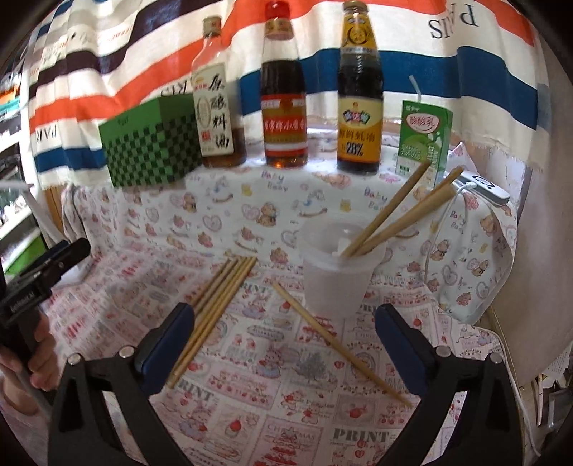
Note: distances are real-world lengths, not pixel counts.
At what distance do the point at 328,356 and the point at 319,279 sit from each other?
87mm

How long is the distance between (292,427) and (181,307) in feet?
0.511

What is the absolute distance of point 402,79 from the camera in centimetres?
20.7

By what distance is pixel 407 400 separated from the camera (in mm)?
151

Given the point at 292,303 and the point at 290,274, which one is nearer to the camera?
the point at 292,303

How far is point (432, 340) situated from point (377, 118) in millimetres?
272

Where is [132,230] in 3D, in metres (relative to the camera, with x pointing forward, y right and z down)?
(0.395, -0.333, -0.026)

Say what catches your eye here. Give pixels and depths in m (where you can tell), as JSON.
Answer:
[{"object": "green chequered box", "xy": [150, 143], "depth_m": 0.250}, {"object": "clear plastic cup", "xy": [337, 272]}, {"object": "small drink carton", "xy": [423, 139], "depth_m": 0.215}]

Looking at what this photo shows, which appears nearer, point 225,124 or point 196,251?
point 225,124

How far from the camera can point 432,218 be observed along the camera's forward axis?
244mm

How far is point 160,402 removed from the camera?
15.5 cm

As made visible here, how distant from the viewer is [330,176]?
257mm

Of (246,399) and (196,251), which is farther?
(196,251)

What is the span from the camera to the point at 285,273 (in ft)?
1.082

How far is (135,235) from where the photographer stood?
403 millimetres

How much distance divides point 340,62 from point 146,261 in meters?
0.453

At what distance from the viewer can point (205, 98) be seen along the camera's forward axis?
248 millimetres

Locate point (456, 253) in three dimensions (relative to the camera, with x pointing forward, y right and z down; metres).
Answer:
(0.250, 0.251, 0.016)
